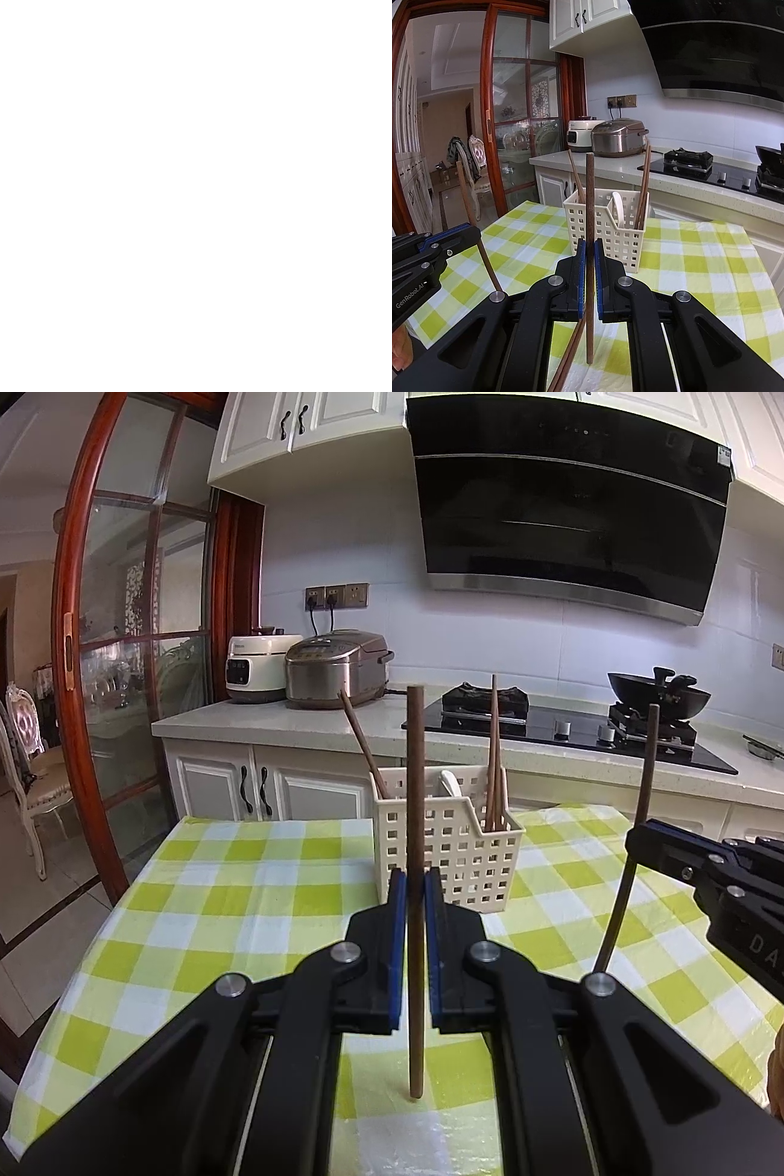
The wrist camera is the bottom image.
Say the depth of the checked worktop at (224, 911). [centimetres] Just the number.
38.0

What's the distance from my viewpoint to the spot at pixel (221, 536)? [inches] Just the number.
44.6

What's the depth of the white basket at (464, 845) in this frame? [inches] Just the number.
13.6

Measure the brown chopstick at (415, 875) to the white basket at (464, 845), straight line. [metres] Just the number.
0.238

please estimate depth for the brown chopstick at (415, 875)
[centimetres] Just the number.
11.8

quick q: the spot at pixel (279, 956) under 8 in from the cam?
nope

